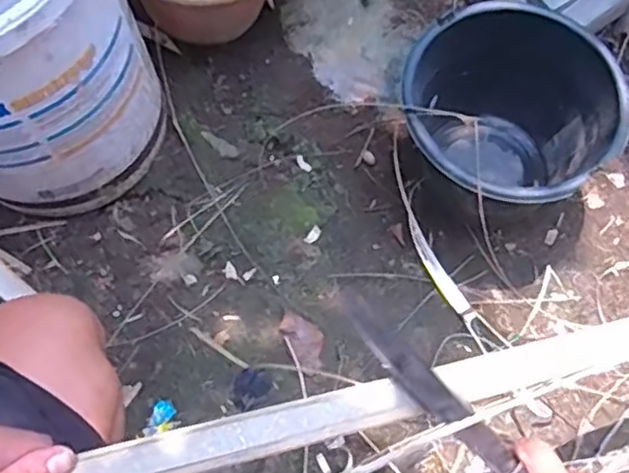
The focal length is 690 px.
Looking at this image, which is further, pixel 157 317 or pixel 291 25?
pixel 291 25

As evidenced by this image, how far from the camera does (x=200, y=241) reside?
93.4 cm

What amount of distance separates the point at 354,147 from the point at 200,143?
0.725ft

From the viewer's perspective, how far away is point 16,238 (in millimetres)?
926

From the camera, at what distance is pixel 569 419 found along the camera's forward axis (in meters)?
0.860

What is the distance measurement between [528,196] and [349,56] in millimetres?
406

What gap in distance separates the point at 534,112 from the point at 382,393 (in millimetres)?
633

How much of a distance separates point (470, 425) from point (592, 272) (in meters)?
0.548

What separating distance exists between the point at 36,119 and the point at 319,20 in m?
0.484

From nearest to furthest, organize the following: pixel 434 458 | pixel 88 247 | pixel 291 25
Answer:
pixel 434 458 → pixel 88 247 → pixel 291 25

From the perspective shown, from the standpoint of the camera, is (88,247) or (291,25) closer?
(88,247)

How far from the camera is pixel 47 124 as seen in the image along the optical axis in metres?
0.759

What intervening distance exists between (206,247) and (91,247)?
14.5 centimetres

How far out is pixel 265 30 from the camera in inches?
42.05

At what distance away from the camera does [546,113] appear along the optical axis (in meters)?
0.978

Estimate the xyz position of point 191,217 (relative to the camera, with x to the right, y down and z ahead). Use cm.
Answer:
(-16.4, -2.4, 94.8)

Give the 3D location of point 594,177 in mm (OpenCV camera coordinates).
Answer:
(426, -90, 1018)

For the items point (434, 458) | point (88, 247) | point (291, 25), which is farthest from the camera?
point (291, 25)

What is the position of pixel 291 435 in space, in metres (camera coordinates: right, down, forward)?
(-0.016, 0.141, 0.483)

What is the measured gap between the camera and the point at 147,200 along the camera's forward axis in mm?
952

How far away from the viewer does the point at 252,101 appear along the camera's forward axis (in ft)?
3.332

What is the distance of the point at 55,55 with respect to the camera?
68.6 centimetres
